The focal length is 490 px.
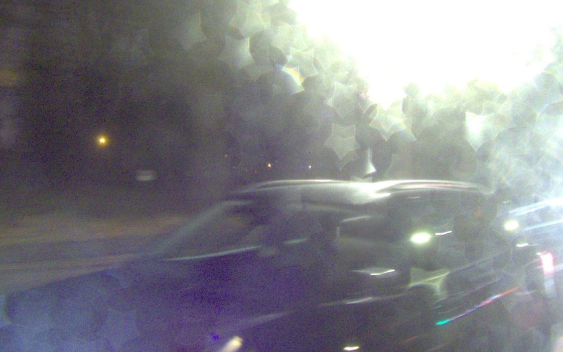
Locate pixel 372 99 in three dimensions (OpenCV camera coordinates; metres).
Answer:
(6.40, -5.15, 34.78)

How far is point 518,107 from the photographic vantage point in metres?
20.1

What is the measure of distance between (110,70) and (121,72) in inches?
42.8

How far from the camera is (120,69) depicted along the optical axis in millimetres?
10202

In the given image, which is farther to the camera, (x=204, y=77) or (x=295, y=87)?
(x=295, y=87)

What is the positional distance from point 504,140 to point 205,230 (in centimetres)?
1981

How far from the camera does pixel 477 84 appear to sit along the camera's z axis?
1530cm

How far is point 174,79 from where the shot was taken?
10436 millimetres

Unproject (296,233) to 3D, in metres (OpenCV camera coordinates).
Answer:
(0.12, 0.43, 3.85)

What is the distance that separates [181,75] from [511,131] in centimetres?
1526

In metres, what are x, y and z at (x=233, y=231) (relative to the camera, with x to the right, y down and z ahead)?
(-0.32, 0.36, 3.30)

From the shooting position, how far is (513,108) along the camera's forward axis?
18009 millimetres

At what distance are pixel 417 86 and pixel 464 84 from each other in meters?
2.22

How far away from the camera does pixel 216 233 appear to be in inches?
130

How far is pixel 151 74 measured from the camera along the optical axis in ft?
34.7

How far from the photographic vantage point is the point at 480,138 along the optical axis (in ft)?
70.2

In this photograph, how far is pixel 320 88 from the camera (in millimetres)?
30618

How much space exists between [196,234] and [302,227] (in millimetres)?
867

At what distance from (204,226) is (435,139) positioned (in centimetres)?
2983
